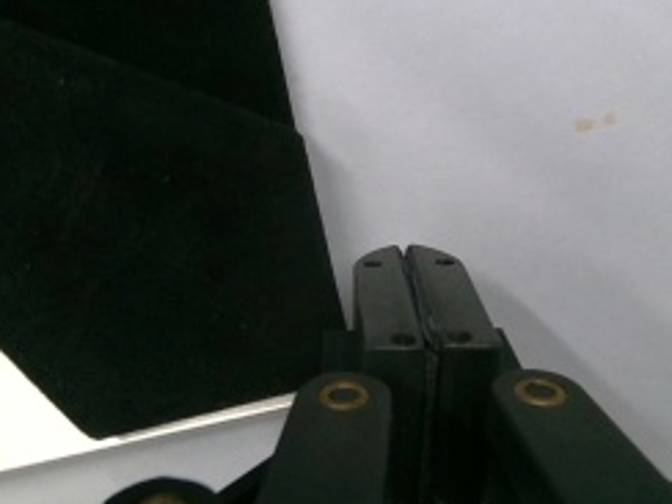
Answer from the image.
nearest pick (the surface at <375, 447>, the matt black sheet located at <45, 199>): the surface at <375, 447>
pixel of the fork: can't see any fork
